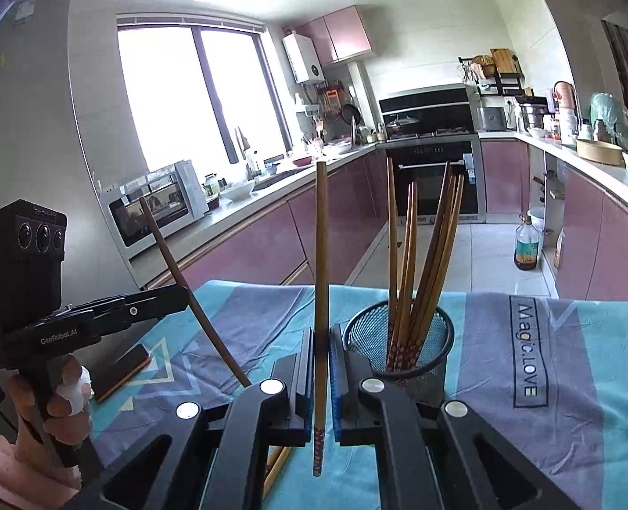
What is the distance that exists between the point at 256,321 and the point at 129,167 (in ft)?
3.662

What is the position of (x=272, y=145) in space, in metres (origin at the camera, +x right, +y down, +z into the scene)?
(-0.351, -0.925, 2.118)

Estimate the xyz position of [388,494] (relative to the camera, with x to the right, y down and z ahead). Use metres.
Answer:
(0.015, 0.049, 0.038)

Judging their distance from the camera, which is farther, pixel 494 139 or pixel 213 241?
pixel 494 139

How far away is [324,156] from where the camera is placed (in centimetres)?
198.1

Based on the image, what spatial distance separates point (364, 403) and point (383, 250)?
6.672 feet

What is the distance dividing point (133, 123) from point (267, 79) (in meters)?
1.419

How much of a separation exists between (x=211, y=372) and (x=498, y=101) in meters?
2.819

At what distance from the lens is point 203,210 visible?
1020 millimetres

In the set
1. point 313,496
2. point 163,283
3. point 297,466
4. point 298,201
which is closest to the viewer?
point 313,496

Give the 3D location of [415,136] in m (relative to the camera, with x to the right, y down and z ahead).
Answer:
(0.846, -1.011, 2.006)

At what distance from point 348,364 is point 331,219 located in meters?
1.433

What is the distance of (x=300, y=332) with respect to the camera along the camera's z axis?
368 mm

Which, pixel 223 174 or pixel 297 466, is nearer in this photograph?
pixel 297 466

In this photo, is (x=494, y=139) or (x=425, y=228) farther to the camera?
(x=425, y=228)

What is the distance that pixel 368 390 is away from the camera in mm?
68

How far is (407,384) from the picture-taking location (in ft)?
0.521

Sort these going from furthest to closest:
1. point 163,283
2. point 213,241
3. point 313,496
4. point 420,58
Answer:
point 420,58 → point 213,241 → point 163,283 → point 313,496

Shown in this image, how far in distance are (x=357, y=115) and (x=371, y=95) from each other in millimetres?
261

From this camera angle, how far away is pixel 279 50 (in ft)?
6.194

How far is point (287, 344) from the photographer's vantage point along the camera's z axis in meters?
0.351

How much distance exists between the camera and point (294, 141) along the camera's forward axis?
224.0cm

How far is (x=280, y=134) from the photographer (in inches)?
86.77
